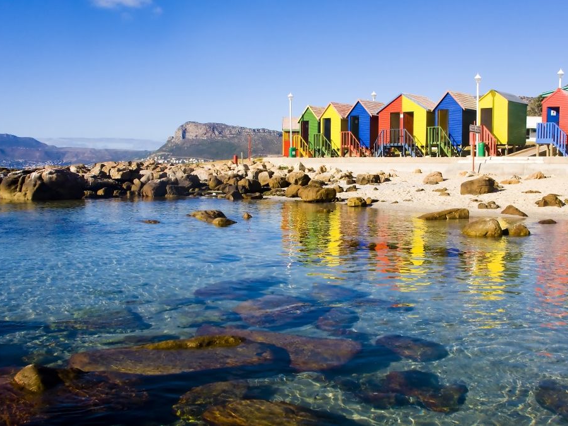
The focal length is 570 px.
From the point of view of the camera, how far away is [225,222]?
790 inches

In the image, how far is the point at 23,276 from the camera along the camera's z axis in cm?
1180

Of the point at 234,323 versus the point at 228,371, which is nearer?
the point at 228,371

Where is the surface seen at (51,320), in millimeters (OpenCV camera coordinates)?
(-3439, 1588, 8572)

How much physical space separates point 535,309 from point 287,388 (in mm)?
4719

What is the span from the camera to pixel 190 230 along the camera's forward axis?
1863 centimetres

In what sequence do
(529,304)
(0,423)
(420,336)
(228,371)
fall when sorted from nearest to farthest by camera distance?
(0,423) → (228,371) → (420,336) → (529,304)

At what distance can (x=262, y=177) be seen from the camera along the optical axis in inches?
1464

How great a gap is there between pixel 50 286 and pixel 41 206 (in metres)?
20.2

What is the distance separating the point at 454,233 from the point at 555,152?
19.7 meters

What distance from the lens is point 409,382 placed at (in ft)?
19.9

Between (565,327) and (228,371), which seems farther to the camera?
(565,327)

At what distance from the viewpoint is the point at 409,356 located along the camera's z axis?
680cm

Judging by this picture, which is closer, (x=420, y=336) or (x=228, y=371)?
(x=228, y=371)

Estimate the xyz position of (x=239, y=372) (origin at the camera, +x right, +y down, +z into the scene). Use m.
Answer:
(-0.49, 1.77, 6.39)

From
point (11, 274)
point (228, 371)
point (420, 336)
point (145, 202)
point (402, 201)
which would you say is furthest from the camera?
point (145, 202)

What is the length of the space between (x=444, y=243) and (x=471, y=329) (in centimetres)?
755

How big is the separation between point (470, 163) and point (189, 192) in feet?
56.7

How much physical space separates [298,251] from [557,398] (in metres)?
9.19

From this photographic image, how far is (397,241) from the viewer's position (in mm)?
15567

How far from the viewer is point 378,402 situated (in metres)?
5.64

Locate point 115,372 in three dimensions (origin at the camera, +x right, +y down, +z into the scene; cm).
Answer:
(-184, 175, 633)

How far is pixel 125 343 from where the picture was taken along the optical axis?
7469 mm
